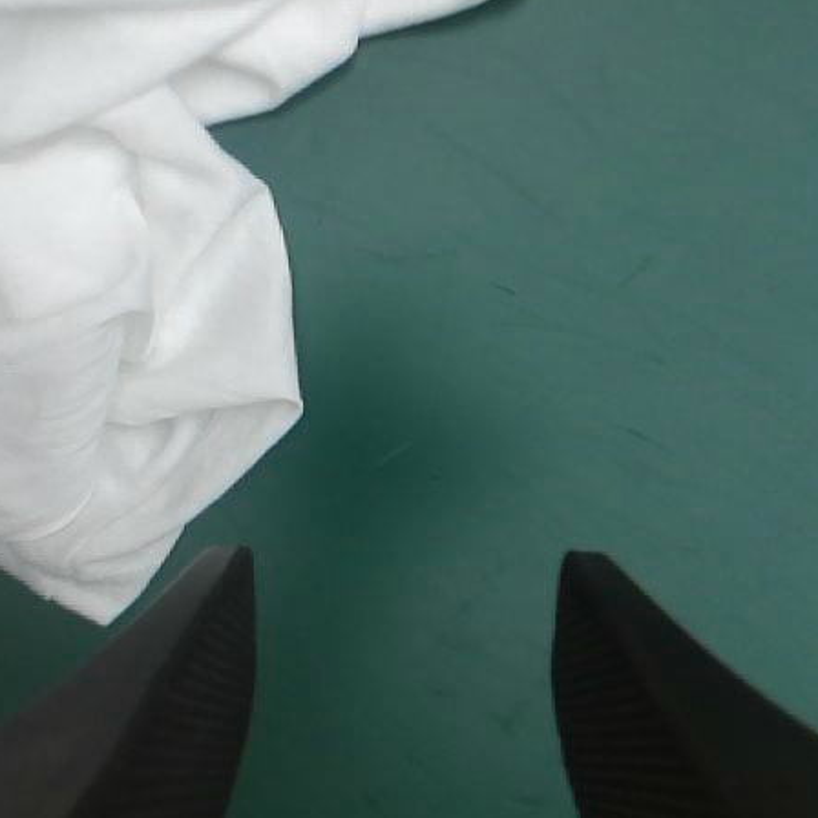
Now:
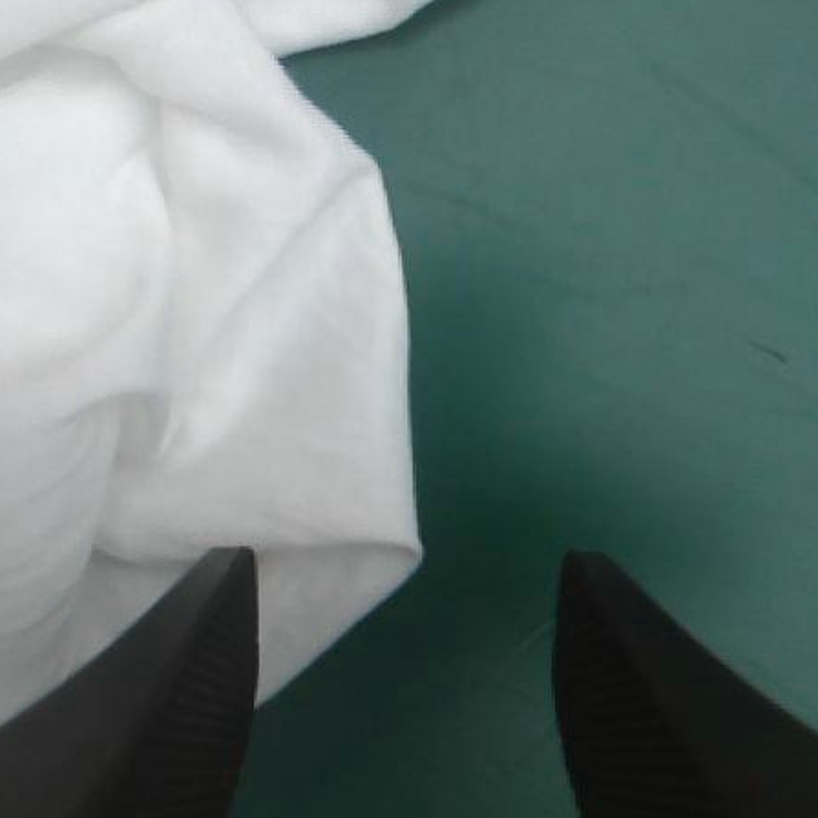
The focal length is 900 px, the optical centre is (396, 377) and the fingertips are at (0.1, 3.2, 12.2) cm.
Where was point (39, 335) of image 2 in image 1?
[70, 290]
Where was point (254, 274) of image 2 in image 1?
[197, 251]
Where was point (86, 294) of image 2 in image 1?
[97, 268]
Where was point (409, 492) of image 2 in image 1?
[293, 371]
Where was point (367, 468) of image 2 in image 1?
[270, 362]
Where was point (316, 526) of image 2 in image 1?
[240, 391]
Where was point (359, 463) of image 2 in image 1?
[265, 359]
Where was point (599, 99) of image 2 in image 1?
[400, 147]
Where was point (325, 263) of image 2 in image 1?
[239, 245]
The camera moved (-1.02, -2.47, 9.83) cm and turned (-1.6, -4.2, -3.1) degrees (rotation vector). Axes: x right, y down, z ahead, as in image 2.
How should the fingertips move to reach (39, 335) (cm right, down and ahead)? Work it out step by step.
In image 1: (70, 290)
Lens distortion: small
Without the rotation = (70, 290) rotated by (1.6, 4.2, 3.1) degrees = (148, 251)
Parallax in x = 148 - 39 = 109 px
Pixels from centre = 148 - 396 = -248 px
Depth = (focal length * move right - pixels from centre * move ahead) / parallax = (900 * (-1.02) - (-248) * 9.83) / 109 = (-918 - (-2437.84)) / 109 = 1519.84 / 109 = 13.9 cm
Right of the camera = (x - centre x) * depth / focal length = (39 - 396) * 13.9 / 900 = -5.5 cm
Down from the camera = (y - centre y) * depth / focal length = (335 - 377) * 13.9 / 900 = -0.6 cm
Offset = (right, down, depth) - fingertips = (-5.5, -0.6, 13.9) - (0.1, 3.2, 12.2) = (-5.6, -3.8, 1.7) cm
Between the fingers? no
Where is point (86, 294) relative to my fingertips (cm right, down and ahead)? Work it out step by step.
In image 1: (97, 268)
Lens distortion: small
Without the rotation = (97, 268) rotated by (1.6, 4.2, 3.1) degrees = (174, 231)
Parallax in x = 174 - 86 = 88 px
Pixels from centre = 174 - 396 = -222 px
Depth = (focal length * move right - pixels from centre * move ahead) / parallax = (900 * (-1.02) - (-222) * 9.83) / 88 = (-918 - (-2182.26)) / 88 = 1264.26 / 88 = 14.4 cm
Right of the camera = (x - centre x) * depth / focal length = (86 - 396) * 14.4 / 900 = -5.0 cm
Down from the camera = (y - centre y) * depth / focal length = (294 - 377) * 14.4 / 900 = -1.3 cm
Offset = (right, down, depth) - fingertips = (-5.0, -1.3, 14.4) - (0.1, 3.2, 12.2) = (-5.1, -4.5, 2.2) cm
Between the fingers? no
